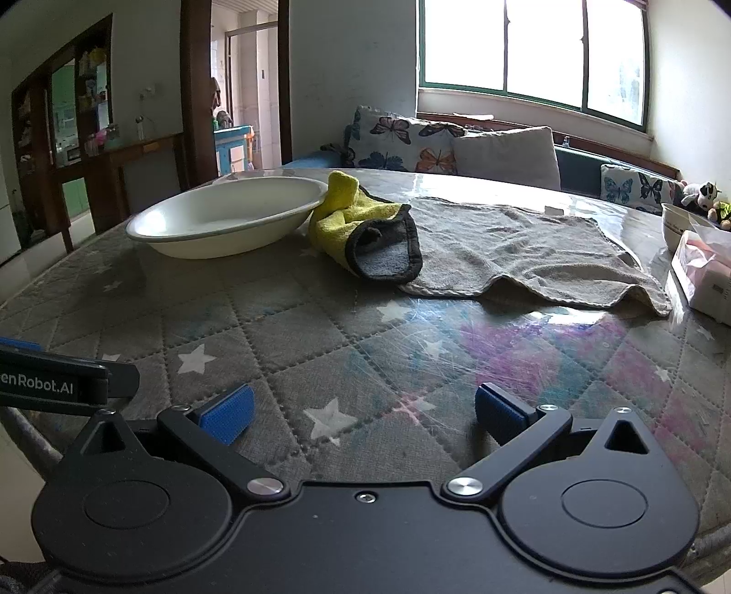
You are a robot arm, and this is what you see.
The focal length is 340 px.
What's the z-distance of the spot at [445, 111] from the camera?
216.3 cm
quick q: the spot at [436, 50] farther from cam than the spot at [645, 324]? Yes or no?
yes
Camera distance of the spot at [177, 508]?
4.4 cm
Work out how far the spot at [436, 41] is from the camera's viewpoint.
203.7 cm
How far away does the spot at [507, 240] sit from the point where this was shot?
33.5 cm
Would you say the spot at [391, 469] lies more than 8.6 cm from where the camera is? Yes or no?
yes
